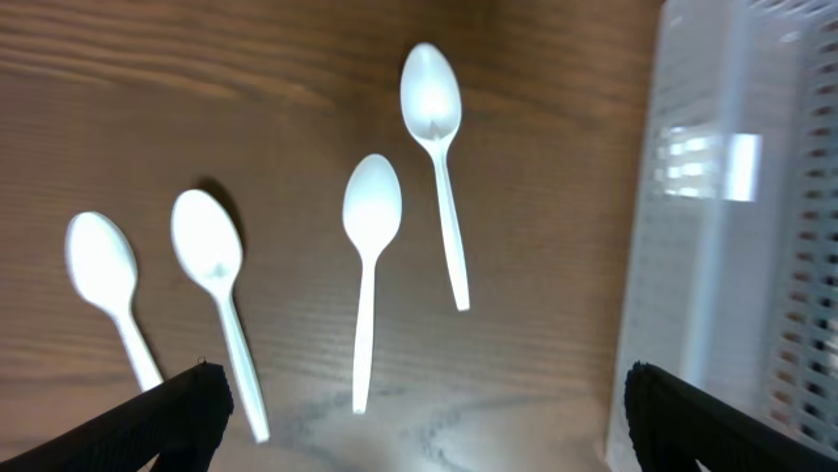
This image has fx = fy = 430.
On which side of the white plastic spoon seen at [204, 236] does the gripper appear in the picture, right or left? right
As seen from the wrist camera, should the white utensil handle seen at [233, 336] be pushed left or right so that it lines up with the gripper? right
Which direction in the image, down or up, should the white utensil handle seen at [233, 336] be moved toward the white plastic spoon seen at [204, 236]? up
